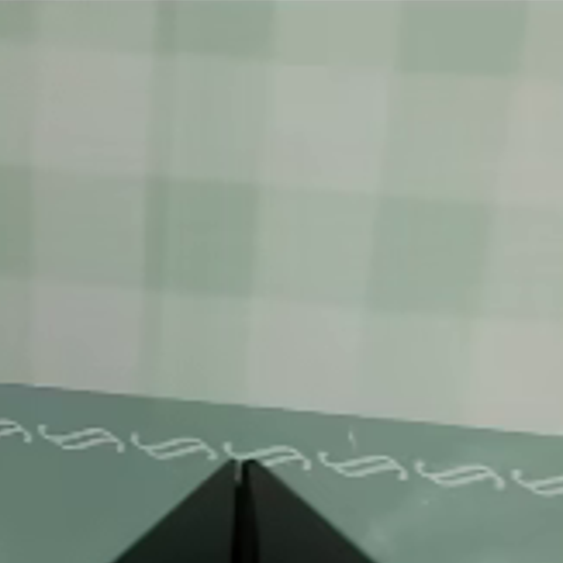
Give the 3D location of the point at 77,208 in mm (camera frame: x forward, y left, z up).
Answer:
(287, 74, 27)

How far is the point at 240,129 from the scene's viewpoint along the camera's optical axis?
0.28m

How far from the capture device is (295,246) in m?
0.29

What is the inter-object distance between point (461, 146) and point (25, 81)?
0.508 feet

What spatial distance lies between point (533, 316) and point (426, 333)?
3.8 cm

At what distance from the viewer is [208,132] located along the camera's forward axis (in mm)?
283

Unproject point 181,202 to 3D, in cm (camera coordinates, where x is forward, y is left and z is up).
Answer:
(28.5, 3.6, 2.9)

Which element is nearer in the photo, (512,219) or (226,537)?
(226,537)

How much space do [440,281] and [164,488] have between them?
0.429ft

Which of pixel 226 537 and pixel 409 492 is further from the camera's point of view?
pixel 409 492

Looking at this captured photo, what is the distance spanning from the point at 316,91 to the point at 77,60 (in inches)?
3.32

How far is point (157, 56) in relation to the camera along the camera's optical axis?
280mm

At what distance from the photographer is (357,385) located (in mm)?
295

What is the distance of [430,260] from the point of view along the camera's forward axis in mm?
288

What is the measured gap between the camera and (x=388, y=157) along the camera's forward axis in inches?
11.23

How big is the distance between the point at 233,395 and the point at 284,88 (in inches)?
4.45

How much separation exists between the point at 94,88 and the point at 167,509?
0.525 feet

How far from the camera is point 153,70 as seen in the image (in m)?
0.28

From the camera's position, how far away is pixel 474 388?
29.4 centimetres

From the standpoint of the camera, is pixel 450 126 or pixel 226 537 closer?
pixel 226 537

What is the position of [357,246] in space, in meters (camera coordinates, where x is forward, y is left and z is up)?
(0.287, -0.027, 0.012)
